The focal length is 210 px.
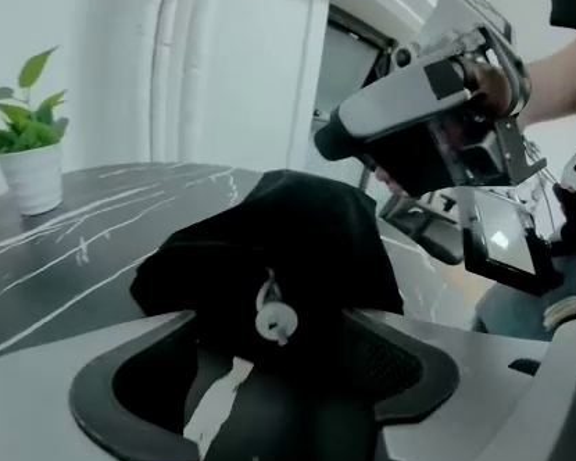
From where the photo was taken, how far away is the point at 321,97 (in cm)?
149.0

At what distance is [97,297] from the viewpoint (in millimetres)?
133

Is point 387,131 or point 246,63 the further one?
point 246,63

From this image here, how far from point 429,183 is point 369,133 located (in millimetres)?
87

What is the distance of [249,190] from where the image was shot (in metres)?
0.416

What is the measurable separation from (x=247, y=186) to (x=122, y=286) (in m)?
0.328

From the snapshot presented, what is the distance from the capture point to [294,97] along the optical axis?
37.64 inches

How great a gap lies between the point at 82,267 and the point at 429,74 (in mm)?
308

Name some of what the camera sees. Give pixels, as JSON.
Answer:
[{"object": "small white cord toggle", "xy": [272, 322]}]

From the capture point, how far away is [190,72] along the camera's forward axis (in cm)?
54.4

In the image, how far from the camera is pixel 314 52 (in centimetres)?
86.0

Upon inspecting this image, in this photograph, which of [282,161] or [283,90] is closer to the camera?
[283,90]

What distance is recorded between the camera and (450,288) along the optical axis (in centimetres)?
24.1

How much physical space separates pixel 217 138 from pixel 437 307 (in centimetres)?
94.8

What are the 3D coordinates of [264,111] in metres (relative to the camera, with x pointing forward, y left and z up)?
(0.912, 0.107, 0.573)

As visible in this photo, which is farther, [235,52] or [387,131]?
[235,52]

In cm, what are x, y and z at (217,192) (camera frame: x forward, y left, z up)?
(38.3, 13.6, 7.3)

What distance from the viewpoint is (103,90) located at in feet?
1.601
